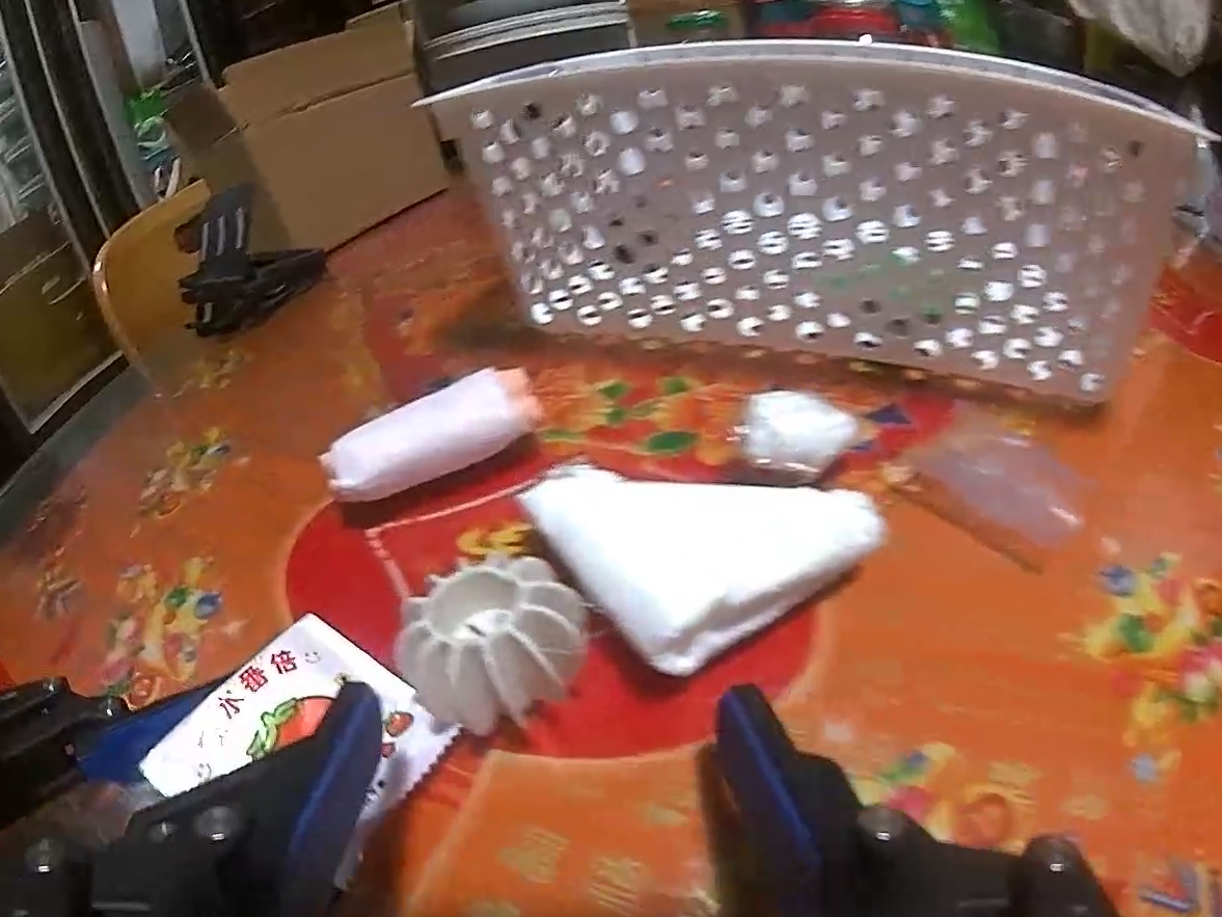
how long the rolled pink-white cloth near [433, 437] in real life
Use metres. 0.078m
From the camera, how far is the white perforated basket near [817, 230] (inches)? 7.1in
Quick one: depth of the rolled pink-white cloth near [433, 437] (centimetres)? 21.0cm
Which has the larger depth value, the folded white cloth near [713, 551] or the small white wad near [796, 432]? the small white wad
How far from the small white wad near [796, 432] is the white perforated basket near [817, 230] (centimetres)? 7.2cm
